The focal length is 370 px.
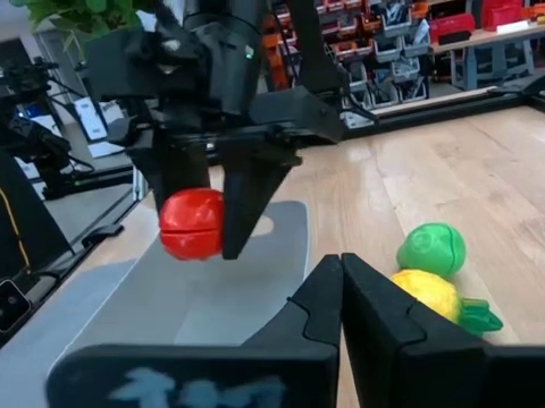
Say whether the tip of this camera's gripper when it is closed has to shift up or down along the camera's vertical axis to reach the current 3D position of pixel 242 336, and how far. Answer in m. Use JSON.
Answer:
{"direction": "down", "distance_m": 0.097}

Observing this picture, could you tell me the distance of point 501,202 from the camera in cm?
40.2

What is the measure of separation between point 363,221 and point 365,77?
6.952 feet

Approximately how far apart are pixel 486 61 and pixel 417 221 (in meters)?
3.047

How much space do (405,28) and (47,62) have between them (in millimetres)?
3311

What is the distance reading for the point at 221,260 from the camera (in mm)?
386

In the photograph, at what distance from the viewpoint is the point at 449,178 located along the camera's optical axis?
0.483 meters

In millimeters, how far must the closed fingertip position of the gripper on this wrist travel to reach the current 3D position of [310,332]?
49

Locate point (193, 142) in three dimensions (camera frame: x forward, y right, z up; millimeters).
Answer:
(268, -56, 44)

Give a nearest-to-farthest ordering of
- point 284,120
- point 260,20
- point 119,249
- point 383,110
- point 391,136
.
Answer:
point 284,120 → point 260,20 → point 119,249 → point 391,136 → point 383,110

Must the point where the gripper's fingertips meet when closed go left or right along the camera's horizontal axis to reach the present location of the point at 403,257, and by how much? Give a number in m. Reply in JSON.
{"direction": "right", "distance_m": 0.098}

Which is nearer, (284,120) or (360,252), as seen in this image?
(284,120)

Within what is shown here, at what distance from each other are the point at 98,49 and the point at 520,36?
253.8 cm

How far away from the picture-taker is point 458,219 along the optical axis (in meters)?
0.396

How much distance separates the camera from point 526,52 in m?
2.810

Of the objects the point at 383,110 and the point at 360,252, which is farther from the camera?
the point at 383,110

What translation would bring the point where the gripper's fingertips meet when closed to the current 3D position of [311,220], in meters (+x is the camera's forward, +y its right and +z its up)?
(0.370, 0.032, -0.002)

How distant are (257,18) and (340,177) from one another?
352 millimetres

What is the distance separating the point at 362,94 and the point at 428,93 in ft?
1.402

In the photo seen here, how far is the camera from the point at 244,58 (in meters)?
0.249

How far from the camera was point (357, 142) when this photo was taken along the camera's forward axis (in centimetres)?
70.7

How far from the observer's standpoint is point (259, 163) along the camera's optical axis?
0.227m

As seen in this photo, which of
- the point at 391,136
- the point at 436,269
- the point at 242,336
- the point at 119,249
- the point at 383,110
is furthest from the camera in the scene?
the point at 383,110

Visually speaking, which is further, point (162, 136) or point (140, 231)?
point (140, 231)

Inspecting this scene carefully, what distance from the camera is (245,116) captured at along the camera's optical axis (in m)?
0.240

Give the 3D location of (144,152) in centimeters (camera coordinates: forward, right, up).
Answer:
(27.7, -9.3, 3.8)

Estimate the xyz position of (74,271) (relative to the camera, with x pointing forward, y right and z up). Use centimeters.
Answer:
(51.5, -26.5, -9.1)
